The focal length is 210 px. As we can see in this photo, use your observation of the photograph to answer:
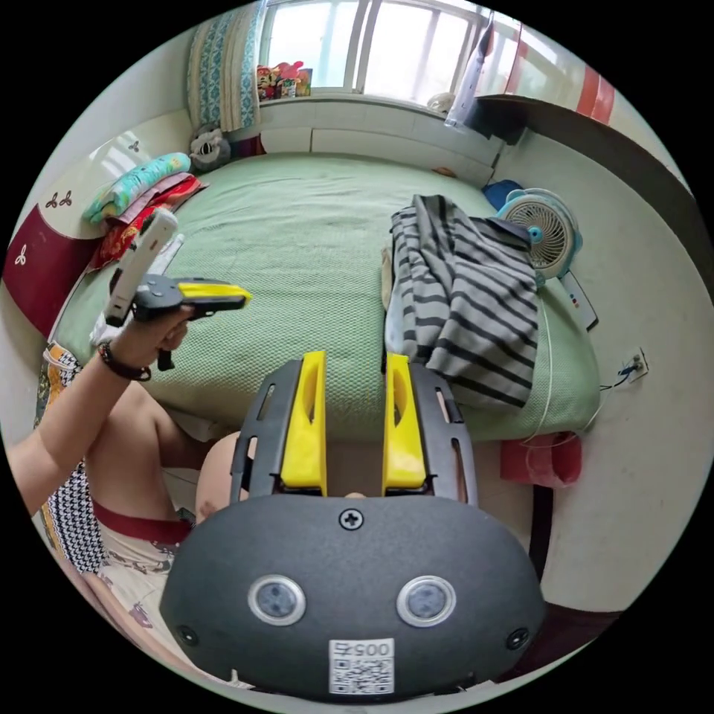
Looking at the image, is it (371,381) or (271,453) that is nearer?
(271,453)

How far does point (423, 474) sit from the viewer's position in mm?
61

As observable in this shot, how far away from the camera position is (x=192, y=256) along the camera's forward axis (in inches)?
17.31

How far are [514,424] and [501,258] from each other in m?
0.357

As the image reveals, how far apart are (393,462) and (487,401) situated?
10.96 inches

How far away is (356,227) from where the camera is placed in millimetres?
548

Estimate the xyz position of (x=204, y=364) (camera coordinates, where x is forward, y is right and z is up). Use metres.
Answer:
(0.345, -0.304, -0.007)

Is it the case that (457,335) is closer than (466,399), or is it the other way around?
(457,335)

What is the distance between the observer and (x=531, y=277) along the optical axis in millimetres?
322

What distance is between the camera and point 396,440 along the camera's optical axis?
7.1 cm

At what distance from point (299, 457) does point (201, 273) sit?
1.939 ft

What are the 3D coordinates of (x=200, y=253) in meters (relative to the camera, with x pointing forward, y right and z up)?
(0.448, -0.457, 0.307)

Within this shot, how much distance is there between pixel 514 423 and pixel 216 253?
877 millimetres

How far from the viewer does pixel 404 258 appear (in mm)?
295

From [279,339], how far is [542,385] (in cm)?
60.4

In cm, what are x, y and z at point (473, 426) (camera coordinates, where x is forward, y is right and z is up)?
(37.4, 23.2, -13.3)

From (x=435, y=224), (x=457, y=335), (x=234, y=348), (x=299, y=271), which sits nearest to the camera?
(x=457, y=335)

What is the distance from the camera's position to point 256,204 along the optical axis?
23.01 inches

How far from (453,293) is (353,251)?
345 mm

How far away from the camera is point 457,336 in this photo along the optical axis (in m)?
0.228

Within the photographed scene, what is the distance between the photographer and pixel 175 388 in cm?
33.8

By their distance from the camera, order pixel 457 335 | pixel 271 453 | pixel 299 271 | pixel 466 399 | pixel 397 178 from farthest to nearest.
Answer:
pixel 397 178
pixel 299 271
pixel 466 399
pixel 457 335
pixel 271 453

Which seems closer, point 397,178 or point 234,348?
point 234,348
